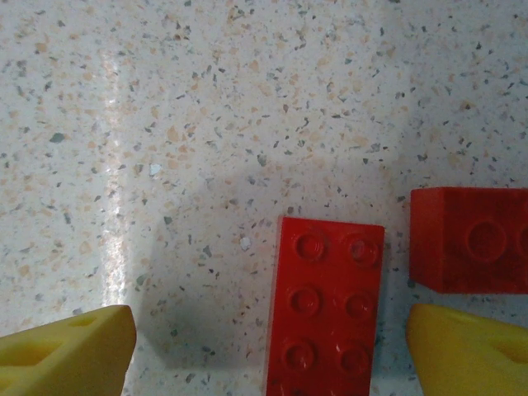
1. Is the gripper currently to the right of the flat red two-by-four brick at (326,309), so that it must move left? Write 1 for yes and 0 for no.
0
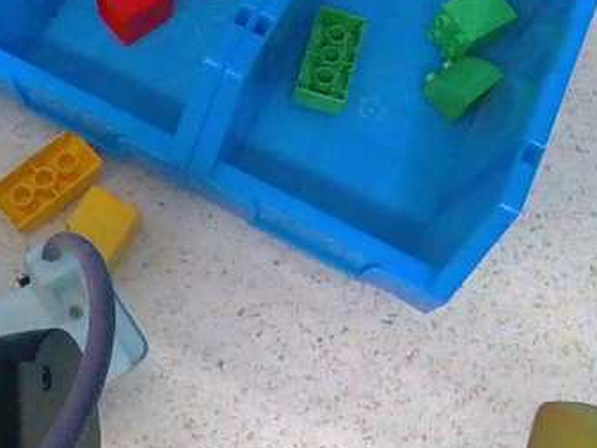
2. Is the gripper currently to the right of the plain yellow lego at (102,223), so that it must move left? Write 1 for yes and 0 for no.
1
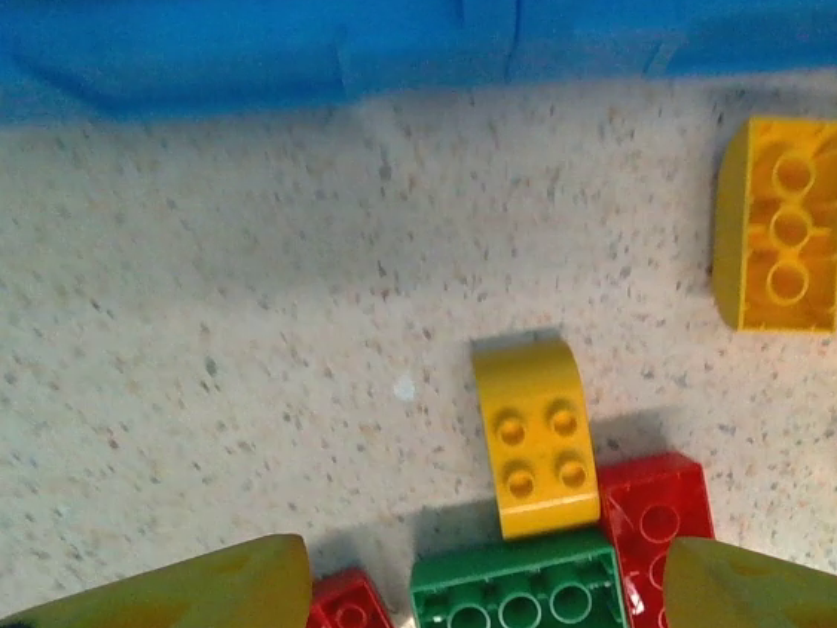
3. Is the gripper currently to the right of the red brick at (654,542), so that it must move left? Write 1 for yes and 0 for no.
0
